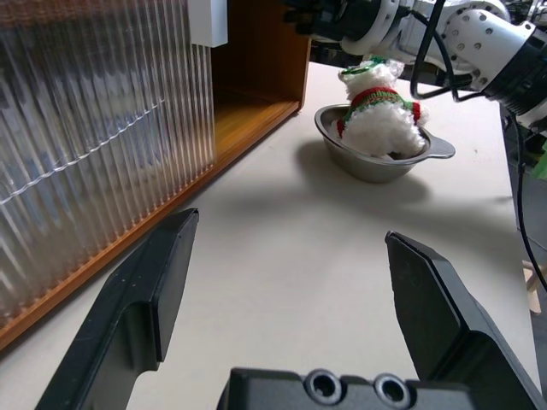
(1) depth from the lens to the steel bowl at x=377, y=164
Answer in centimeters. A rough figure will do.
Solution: 34
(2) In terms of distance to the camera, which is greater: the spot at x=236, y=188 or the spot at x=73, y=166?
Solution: spot at x=236, y=188
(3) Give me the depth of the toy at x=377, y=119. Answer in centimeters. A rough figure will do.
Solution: 35
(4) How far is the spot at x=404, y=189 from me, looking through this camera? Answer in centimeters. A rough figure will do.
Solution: 37
